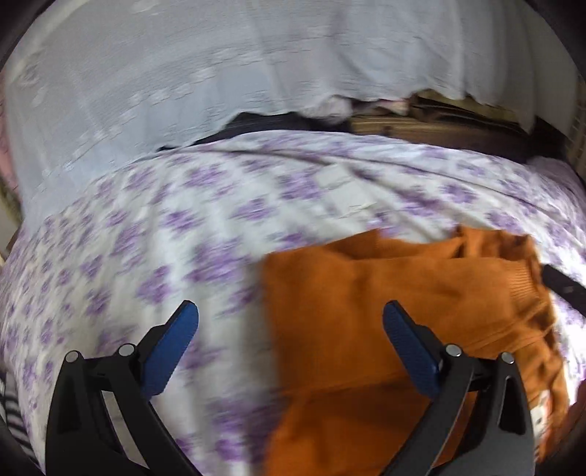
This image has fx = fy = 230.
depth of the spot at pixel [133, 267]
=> 22.0cm
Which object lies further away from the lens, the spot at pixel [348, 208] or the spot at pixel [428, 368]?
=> the spot at pixel [348, 208]
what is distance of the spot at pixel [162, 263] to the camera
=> 22.0cm
